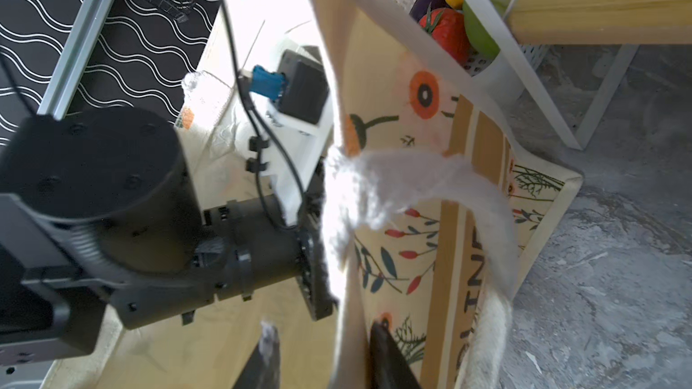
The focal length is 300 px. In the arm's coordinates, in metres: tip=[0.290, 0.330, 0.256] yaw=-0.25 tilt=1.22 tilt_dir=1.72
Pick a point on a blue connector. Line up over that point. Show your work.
Blue connector: at (268, 81)
Going straight down, the gripper lands at: (548, 363)
Offset right in the picture ≈ -0.024 m
Offset up in the picture ≈ 0.118 m
Picture right, in the arm's axes = (cos(yaw), sin(yaw)) = (cos(-0.25), sin(-0.25)) = (0.969, -0.247)
Picture up, in the arm's axes = (-sin(yaw), cos(yaw)) = (0.247, 0.969)
Move = offset right · picture right + offset up · picture up = -0.024 · (0.969, -0.247) + 0.118 · (0.247, 0.969) = (0.006, 0.120) m
New position = tip + move = (0.290, 0.330) + (0.006, 0.120) = (0.296, 0.450) m
Length of the move = √(0.006² + 0.120²) = 0.120 m
Lined up before moving (within 0.02 m)? 0.120 ≥ 0.02, so no
